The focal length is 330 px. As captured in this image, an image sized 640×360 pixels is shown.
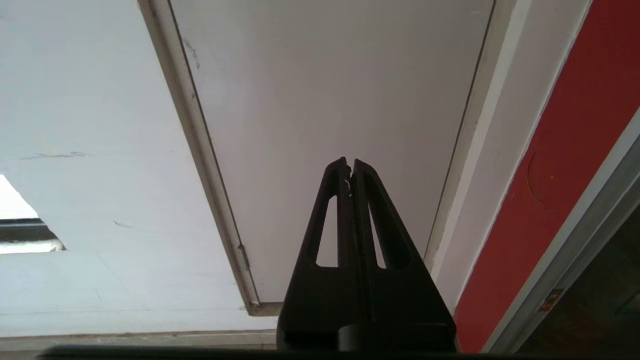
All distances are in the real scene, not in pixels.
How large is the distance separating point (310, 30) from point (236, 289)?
71.3cm

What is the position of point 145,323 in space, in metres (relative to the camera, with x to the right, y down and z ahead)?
(-0.565, 0.451, 1.035)

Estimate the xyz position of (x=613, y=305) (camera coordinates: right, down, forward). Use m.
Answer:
(0.593, 0.250, 0.657)

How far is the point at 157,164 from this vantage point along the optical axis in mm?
631

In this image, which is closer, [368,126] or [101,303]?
[368,126]

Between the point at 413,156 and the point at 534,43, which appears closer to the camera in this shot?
the point at 534,43

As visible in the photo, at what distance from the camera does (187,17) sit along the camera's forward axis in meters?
0.490

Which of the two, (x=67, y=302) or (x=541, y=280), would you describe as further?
(x=67, y=302)

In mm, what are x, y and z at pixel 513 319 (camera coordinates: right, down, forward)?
(405, 288, 681)

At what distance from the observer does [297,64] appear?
540 mm

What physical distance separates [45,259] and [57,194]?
0.270 metres

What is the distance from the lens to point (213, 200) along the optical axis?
72.1 cm

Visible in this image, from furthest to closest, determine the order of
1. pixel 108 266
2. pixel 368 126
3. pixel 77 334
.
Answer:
1. pixel 77 334
2. pixel 108 266
3. pixel 368 126

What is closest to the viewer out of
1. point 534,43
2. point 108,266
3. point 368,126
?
point 534,43

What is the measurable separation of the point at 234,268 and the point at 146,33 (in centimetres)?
58.6

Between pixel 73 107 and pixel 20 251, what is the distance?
52.2 cm

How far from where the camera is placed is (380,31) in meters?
0.512

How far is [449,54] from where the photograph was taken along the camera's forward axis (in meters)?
0.538

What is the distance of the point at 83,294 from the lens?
3.045 feet

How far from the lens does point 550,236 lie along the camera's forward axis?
55.2cm

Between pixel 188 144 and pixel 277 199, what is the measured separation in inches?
8.78

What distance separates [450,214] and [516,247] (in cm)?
15.3

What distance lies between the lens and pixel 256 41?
51.5cm
